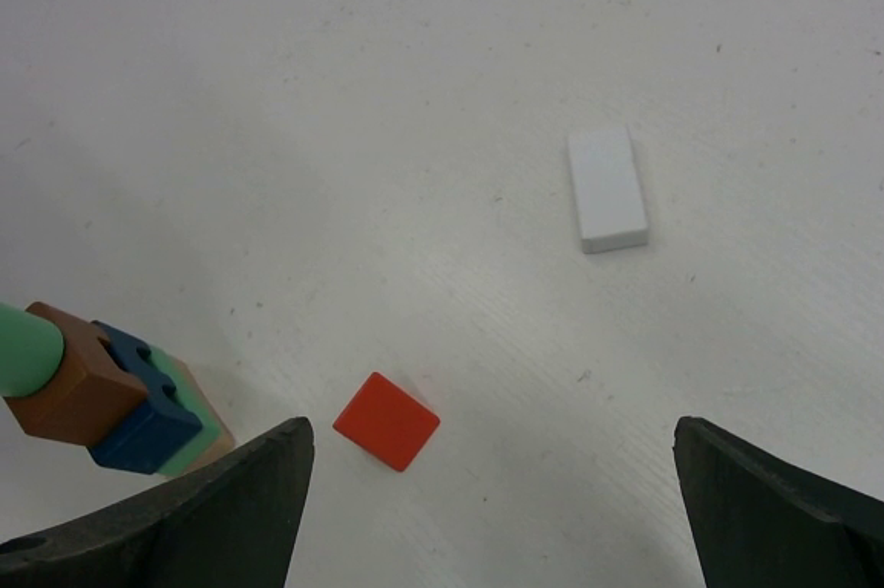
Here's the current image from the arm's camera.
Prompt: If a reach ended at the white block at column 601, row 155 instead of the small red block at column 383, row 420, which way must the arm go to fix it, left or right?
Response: left

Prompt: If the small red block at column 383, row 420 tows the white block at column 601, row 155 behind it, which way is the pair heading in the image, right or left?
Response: left

